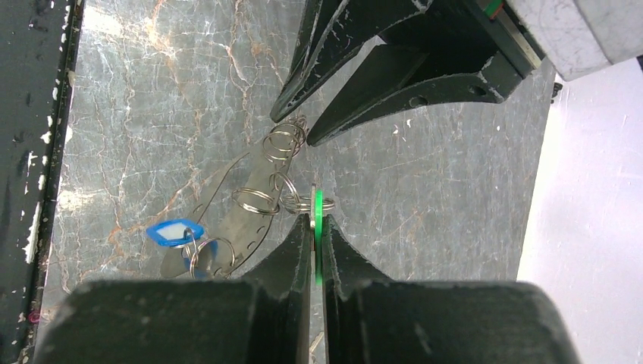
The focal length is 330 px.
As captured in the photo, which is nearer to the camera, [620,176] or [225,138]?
[225,138]

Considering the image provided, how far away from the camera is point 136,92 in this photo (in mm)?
266

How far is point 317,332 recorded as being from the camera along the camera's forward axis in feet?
0.328

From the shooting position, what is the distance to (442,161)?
468mm

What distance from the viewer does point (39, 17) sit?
23.1cm

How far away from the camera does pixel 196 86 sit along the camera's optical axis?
0.290 m

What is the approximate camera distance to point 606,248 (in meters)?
0.532

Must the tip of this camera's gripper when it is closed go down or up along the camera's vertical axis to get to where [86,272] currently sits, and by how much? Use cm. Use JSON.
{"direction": "down", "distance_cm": 5.6}

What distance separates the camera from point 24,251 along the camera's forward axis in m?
0.242

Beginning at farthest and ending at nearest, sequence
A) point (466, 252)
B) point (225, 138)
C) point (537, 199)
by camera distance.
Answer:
point (537, 199) > point (466, 252) > point (225, 138)

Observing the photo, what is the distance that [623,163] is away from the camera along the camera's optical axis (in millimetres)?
527

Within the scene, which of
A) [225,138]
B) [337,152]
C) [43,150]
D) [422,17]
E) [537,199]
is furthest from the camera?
[537,199]

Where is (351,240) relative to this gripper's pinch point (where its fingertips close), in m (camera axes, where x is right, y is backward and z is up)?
(0.040, -0.250, -0.054)

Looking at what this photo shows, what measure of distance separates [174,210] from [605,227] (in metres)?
0.651

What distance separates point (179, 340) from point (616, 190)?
70.4cm

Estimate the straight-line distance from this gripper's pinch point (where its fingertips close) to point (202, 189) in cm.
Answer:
18.7

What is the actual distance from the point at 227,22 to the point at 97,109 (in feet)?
0.438

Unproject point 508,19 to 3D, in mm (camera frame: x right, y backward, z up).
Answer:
(70, -121, 61)

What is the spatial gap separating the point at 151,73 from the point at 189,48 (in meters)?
0.039

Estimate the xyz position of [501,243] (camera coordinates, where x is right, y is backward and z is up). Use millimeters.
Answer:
(320, -573, -105)

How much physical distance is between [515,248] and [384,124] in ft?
1.295

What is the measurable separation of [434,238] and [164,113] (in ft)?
1.266

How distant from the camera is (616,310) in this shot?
0.513 m

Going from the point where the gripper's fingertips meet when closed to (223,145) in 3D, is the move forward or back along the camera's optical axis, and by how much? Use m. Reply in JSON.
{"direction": "forward", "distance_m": 0.158}

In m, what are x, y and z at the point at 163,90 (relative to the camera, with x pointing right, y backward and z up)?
(-0.133, -0.276, 0.078)

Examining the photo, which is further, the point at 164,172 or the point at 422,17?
the point at 164,172

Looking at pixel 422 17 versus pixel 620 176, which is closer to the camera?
pixel 422 17
